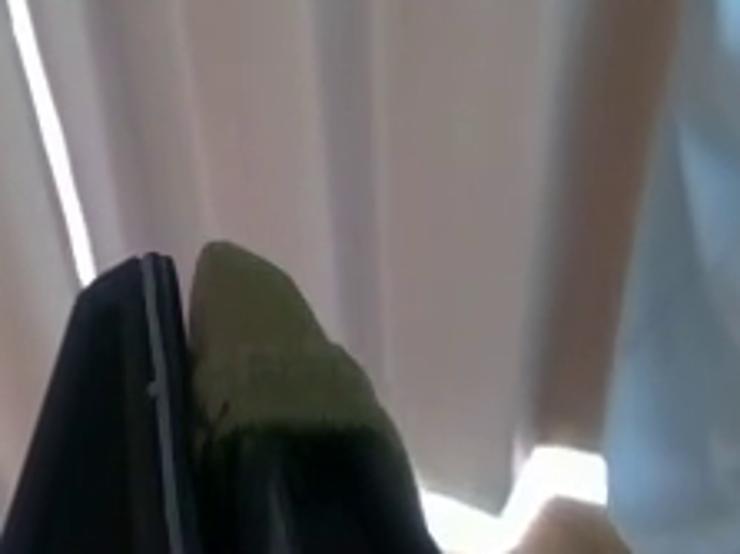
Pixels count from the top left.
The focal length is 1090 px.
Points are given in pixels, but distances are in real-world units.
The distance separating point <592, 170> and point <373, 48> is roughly 8.6 inches.
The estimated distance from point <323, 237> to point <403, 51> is 6.0 inches.
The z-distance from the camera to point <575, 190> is 36.7 inches.
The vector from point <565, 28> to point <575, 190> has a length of 6.0 inches.
